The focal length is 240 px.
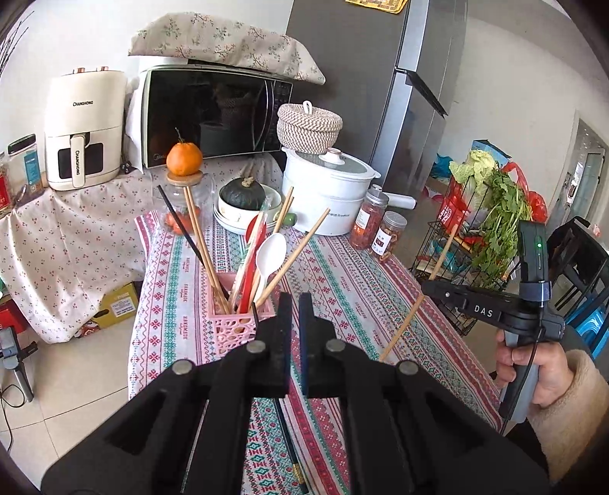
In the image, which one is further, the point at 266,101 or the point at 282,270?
the point at 266,101

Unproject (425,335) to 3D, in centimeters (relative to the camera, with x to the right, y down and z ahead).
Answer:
(23.6, 17.1, 39.4)

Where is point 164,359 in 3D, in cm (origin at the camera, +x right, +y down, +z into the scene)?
(-18.9, 15.5, 25.7)

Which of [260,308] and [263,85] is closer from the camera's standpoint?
[260,308]

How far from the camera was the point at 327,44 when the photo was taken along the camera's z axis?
2.078 feet

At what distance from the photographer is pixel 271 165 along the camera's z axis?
2.603 feet

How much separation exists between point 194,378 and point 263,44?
688 millimetres

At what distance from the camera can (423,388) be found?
0.056 meters

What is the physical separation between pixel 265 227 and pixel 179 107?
15.71 inches

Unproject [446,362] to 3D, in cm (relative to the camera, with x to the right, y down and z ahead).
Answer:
(26.0, 21.1, 33.7)

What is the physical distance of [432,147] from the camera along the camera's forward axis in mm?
1094

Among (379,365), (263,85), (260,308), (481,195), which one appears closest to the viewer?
(379,365)

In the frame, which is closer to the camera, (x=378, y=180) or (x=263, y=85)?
(x=263, y=85)

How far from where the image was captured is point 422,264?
26.45 inches

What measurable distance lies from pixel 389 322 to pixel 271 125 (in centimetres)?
62.4

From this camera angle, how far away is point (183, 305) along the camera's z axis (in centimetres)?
33.6

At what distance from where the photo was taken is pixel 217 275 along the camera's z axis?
28.8cm

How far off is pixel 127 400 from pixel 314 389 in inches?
25.22

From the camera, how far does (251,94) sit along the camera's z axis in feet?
1.775

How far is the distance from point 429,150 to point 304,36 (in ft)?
2.724

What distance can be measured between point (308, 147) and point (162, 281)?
0.437m

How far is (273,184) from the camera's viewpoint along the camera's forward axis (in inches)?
32.26

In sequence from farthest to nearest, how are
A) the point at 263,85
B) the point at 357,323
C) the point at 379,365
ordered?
the point at 263,85
the point at 357,323
the point at 379,365
